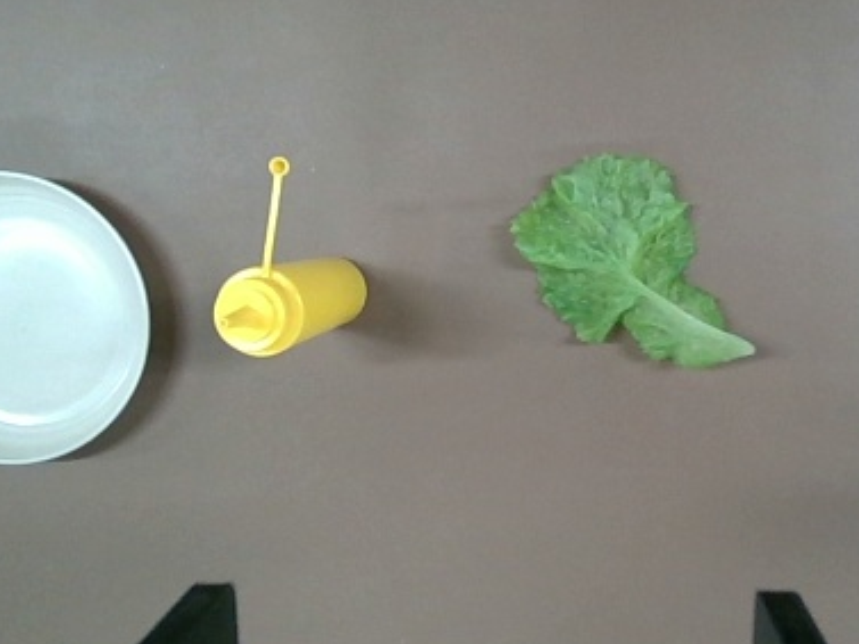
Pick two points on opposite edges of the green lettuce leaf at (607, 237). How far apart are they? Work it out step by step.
Real size ≈ 14.1 cm
Edge pixels: (572, 166), (667, 357)
Size in pixels = √((667 - 572)² + (357 - 166)²) = 213 px
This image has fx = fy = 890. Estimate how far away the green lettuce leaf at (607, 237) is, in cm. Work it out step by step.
Distance = focal length × real size / size in pixels = 890 × 14.1 / 213 = 58.9 cm
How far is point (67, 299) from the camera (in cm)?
60.1
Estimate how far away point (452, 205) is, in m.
0.597
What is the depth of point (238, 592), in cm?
62.2
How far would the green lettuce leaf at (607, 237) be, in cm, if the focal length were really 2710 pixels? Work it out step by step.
Distance = focal length × real size / size in pixels = 2710 × 14.1 / 213 = 179.4 cm
